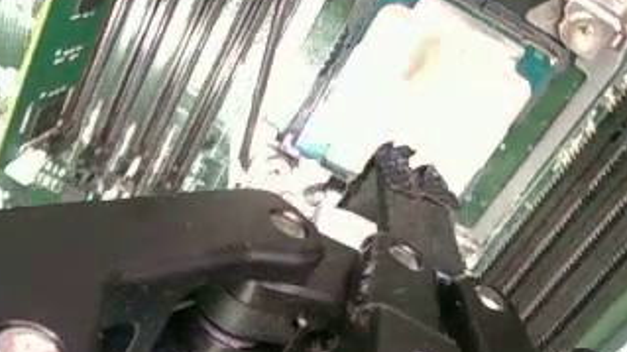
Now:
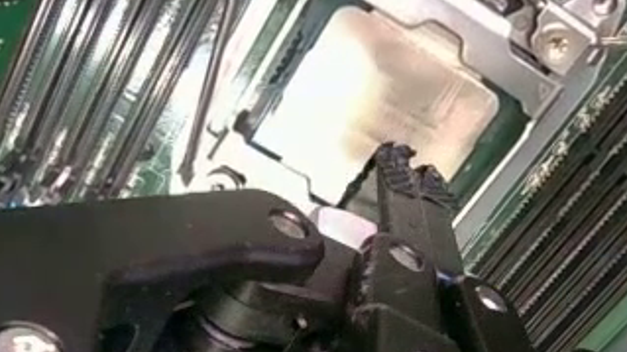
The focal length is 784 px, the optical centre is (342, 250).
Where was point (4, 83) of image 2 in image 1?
[81, 84]
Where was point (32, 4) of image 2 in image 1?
[105, 14]
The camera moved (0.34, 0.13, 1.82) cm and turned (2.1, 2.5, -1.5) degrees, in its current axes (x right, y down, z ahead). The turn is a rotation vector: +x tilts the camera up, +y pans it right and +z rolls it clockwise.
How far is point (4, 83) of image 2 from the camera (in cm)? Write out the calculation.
Same point in image 1: (81, 84)
Lens distortion: small
Without the rotation = (81, 84) rotated by (-2.1, -2.5, 1.5) degrees = (49, 104)
Parallax in x = 49 - 4 = 45 px
Pixels from centre = 49 - 342 = -293 px
Depth = (focal length × move right - pixels from centre × move ahead) / parallax = (784 × 0.34 - (-293) × 1.82) / 45 = (266.56 - (-533.26)) / 45 = 799.82 / 45 = 17.8 cm
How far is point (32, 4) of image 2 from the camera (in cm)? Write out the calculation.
Same point in image 1: (105, 14)
Lens distortion: small
Without the rotation = (105, 14) rotated by (-2.1, -2.5, 1.5) degrees = (76, 35)
Parallax in x = 76 - 32 = 44 px
Pixels from centre = 76 - 342 = -266 px
Depth = (focal length × move right - pixels from centre × move ahead) / parallax = (784 × 0.34 - (-266) × 1.82) / 44 = (266.56 - (-484.12)) / 44 = 750.68 / 44 = 17.1 cm
